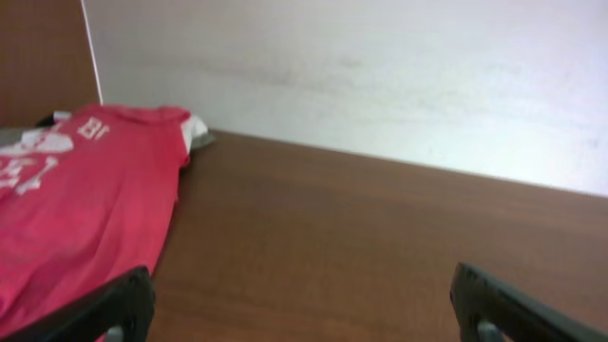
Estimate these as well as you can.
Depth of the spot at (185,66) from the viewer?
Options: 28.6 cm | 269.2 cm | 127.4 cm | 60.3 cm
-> 60.3 cm
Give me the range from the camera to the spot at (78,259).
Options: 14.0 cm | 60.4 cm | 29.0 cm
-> 29.0 cm
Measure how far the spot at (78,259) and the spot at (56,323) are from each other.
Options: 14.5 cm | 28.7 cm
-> 28.7 cm
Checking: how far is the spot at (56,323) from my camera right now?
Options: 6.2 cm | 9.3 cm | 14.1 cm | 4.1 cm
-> 6.2 cm
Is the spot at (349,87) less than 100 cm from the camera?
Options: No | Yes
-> Yes
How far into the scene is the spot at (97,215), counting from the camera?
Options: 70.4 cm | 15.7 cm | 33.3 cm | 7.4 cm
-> 33.3 cm
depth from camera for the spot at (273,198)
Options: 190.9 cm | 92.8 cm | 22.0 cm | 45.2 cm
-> 45.2 cm
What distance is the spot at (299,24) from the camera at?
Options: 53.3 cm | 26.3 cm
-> 53.3 cm
